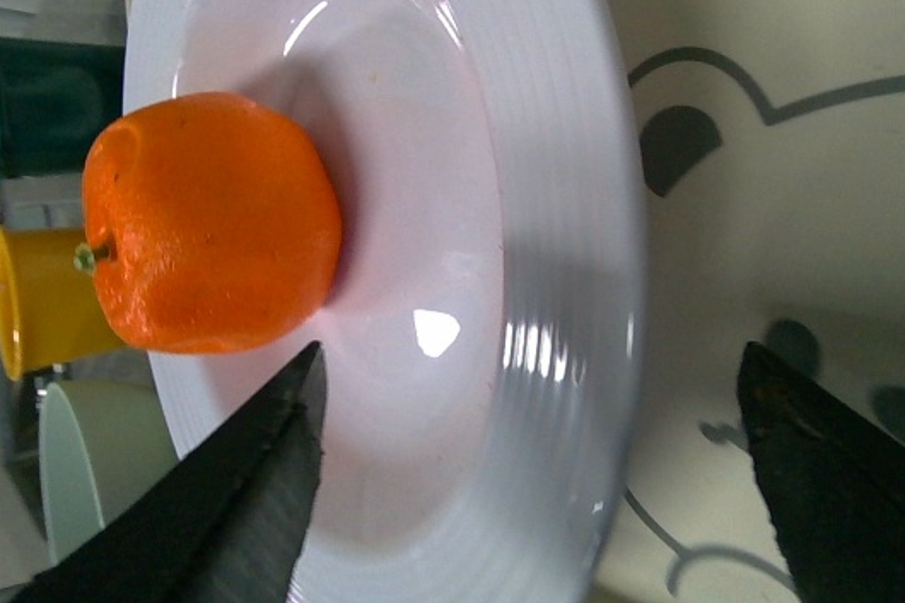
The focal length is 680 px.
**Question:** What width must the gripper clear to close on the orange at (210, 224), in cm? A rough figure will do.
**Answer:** 6 cm

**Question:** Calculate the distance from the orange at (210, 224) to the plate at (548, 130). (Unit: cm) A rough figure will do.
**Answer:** 10 cm

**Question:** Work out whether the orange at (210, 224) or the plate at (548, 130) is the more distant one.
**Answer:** the orange

